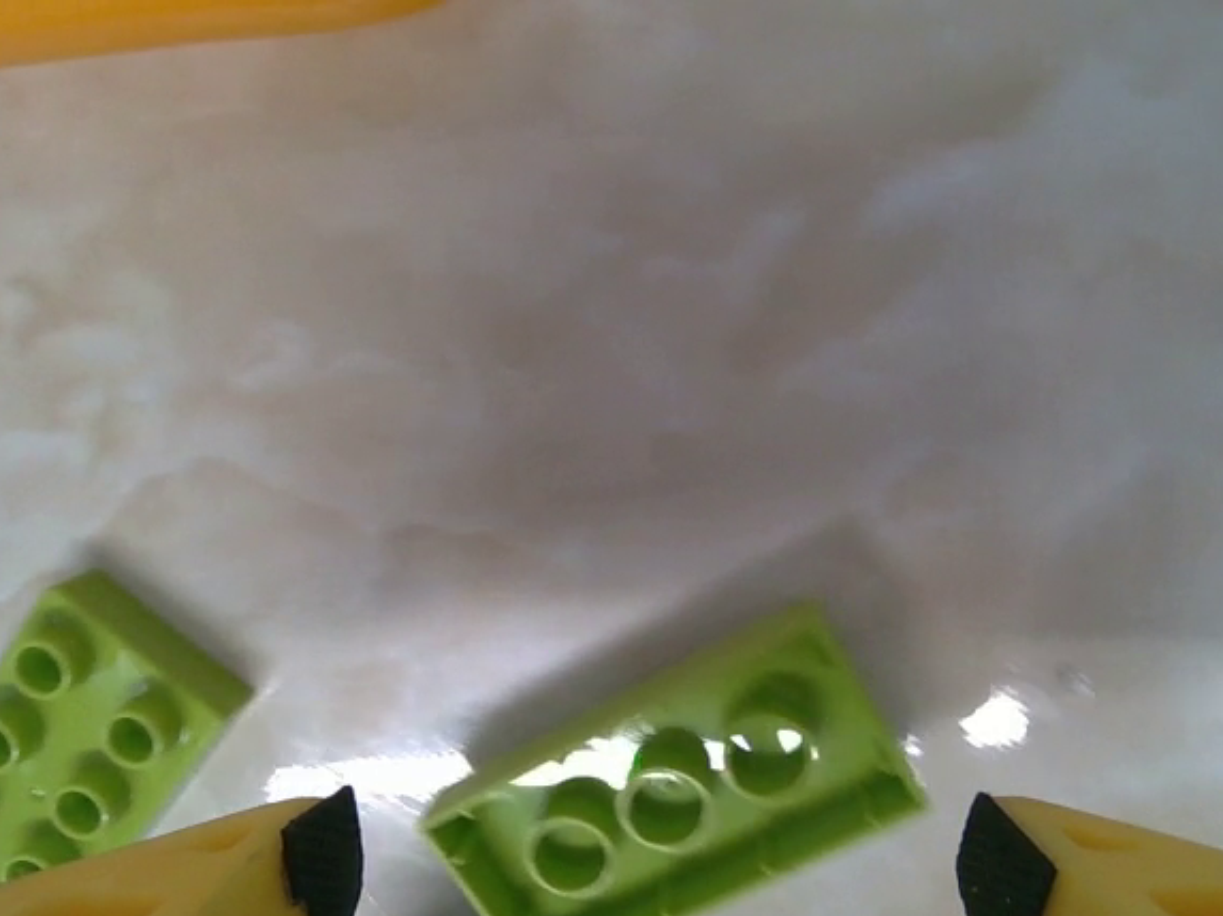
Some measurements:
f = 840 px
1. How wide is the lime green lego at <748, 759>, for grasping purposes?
Close to 1.3 inches.
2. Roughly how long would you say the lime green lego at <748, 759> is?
It comes to about 2.5 inches.
